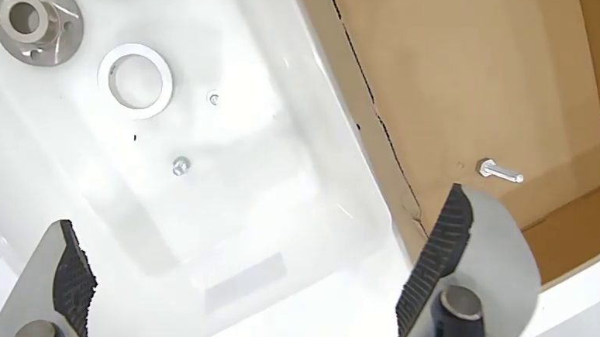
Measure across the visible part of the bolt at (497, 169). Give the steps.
Physical size ≈ 3.4 cm
Endpoints: (477, 165), (522, 175)
Apparent size = sqrt((522 - 477)^2 + (175 - 165)^2) = 46 px
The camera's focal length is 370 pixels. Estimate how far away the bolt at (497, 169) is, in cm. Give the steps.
Distance = focal length * physical size / apparent size = 370 * 3.4 / 46 = 27.3 cm
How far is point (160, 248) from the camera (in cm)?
30.7
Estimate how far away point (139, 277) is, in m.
0.314
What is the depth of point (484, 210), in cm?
9.6
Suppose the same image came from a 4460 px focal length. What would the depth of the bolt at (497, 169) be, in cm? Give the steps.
Distance = focal length * physical size / apparent size = 4460 * 3.4 / 46 = 329.7 cm
